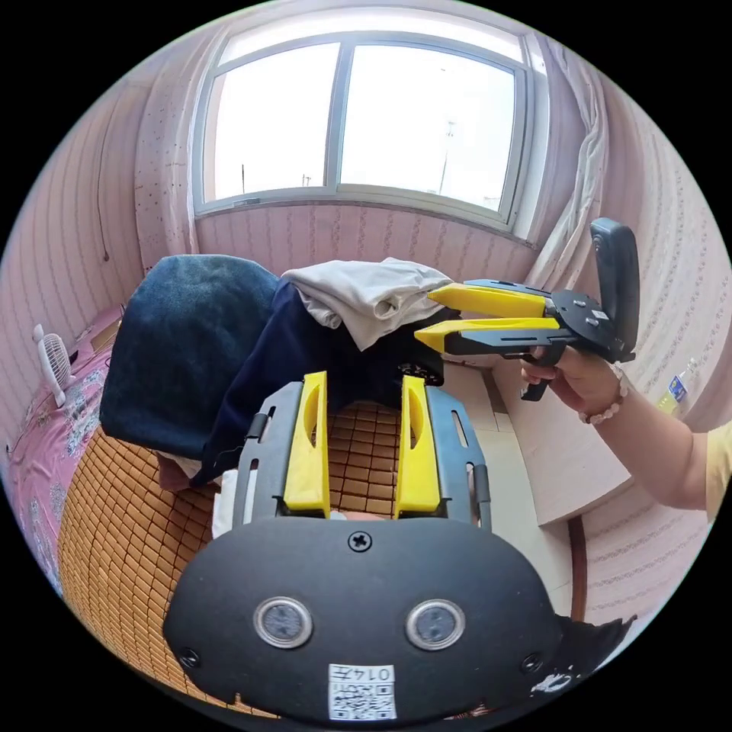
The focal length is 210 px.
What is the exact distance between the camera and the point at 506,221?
96.3 cm

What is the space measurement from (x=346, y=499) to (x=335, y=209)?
112.8cm

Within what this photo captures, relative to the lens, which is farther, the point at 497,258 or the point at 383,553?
the point at 497,258

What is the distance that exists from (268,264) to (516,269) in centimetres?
140.1

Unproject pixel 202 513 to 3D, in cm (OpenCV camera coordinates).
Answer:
(-33.1, 27.9, 29.2)

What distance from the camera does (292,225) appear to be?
0.89m

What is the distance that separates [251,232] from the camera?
90.1 centimetres

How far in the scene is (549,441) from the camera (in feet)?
2.44

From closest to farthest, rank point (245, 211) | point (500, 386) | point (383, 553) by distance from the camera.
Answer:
point (383, 553)
point (245, 211)
point (500, 386)

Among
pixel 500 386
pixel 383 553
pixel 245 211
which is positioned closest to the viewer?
pixel 383 553

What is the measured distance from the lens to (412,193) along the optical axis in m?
0.92

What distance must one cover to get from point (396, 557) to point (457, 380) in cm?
134.7

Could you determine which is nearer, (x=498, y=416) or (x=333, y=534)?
(x=333, y=534)

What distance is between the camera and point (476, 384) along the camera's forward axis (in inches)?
49.58

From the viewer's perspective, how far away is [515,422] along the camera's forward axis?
1.01 meters

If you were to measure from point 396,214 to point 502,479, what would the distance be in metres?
1.33

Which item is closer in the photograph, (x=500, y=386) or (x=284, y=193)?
(x=284, y=193)

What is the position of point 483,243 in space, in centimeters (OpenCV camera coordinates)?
(59.6, -67.3, 90.3)

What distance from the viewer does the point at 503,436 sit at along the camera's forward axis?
981 mm

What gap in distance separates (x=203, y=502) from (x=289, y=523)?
464mm

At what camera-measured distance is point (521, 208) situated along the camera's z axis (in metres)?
0.88

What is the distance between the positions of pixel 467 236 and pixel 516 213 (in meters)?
0.54

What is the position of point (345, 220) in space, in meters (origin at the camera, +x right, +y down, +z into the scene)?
(-0.114, -0.732, 0.877)
